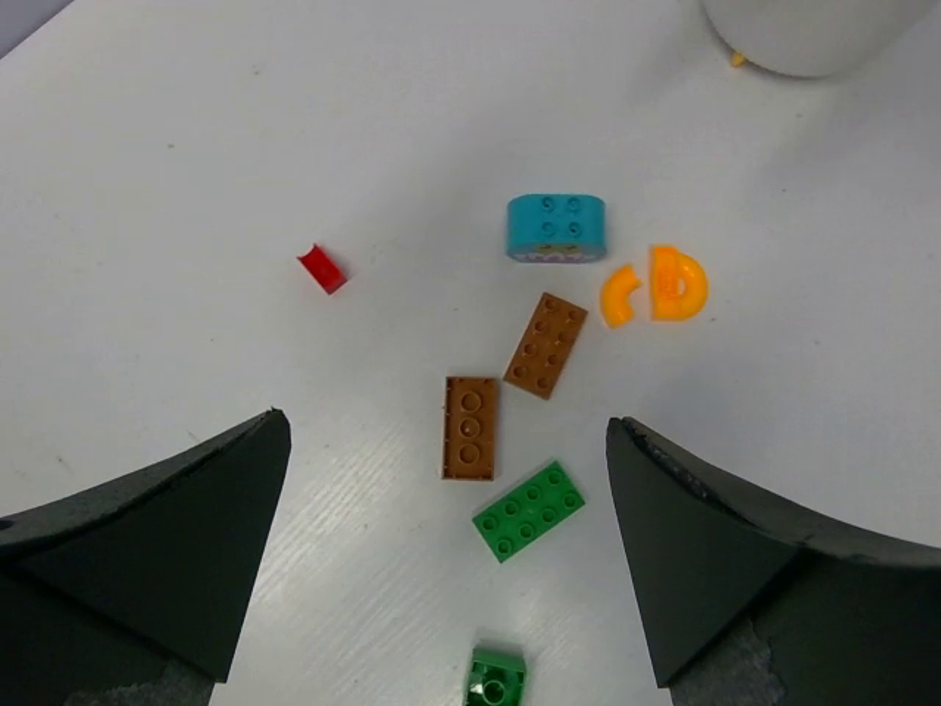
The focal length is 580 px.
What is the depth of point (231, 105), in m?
0.409
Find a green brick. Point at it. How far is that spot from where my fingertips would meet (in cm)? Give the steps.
Where the fingertips would meet: at (445, 425), depth: about 14.9 cm
Green brick: at (496, 681), depth: about 32.3 cm
Ahead = object depth - fingertip depth = 32.3 - 14.9 = 17.4 cm
Right of the fingertips: about 2.2 cm
Down from the fingertips: about 16.6 cm
Total distance = sqrt(ahead^2 + right^2 + down^2) = sqrt(17.4^2 + 2.2^2 + 16.6^2) = 24.1 cm
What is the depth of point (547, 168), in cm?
39.7
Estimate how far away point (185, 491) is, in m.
0.098
